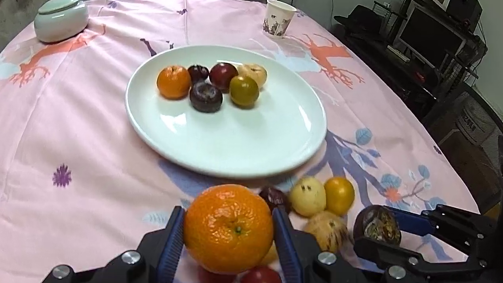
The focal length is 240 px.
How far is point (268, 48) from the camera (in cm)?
48.0
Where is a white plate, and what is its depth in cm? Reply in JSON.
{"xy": [271, 138], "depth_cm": 29.3}
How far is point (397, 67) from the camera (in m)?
0.89
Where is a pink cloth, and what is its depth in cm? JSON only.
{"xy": [40, 175], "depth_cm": 20.6}
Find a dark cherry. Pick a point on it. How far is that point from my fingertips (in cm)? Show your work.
Where the fingertips would meet: at (228, 213), depth ~ 13.1 cm
Dark cherry: at (204, 97), depth ~ 29.2 cm
Ahead = object depth - fingertip depth = 29.2 - 13.1 = 16.1 cm
Right of the fingertips ~ -2.9 cm
Down from the fingertips ~ -9.8 cm
Straight-line distance = sqrt(ahead**2 + right**2 + down**2) = sqrt(16.1**2 + (-2.9)**2 + (-9.8)**2) = 19.1 cm
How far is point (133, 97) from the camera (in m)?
0.27
